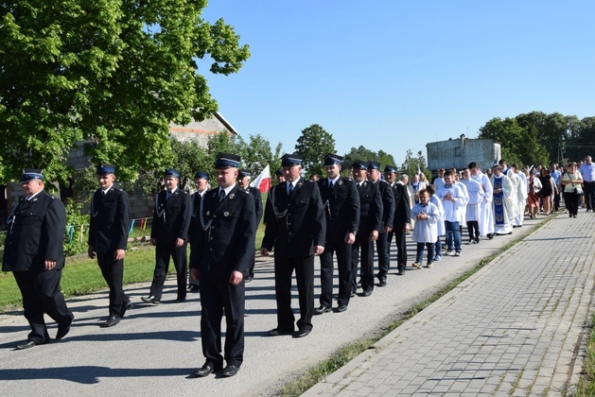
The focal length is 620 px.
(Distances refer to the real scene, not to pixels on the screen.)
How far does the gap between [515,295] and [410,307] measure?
1.59 m

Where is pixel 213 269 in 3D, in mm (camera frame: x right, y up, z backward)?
(-813, -690, -6002)

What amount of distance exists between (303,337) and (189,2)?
1959cm

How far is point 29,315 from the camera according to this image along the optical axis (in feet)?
24.7

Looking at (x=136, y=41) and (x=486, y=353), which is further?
(x=136, y=41)

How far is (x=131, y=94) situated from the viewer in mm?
21073

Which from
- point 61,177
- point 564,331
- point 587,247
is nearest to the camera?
point 564,331

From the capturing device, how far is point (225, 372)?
19.3 ft

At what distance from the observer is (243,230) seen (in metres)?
6.14

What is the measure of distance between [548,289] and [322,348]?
4.23 meters

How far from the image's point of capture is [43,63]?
18667 millimetres

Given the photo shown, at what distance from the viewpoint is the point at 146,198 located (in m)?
37.0

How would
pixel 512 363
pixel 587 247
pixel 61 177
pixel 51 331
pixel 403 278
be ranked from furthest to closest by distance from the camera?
pixel 61 177
pixel 587 247
pixel 403 278
pixel 51 331
pixel 512 363

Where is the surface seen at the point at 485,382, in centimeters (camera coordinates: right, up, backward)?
(158, -155, -519)

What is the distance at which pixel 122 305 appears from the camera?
8636 mm

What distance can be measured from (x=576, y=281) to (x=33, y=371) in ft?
25.8

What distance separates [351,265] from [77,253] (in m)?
12.7

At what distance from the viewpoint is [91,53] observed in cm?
1834

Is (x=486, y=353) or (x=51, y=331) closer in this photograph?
(x=486, y=353)

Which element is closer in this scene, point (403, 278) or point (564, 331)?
point (564, 331)

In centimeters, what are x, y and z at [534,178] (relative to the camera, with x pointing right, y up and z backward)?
(917, 79, -2373)

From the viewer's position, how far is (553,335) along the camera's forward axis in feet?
21.6

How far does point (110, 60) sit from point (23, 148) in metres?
3.74
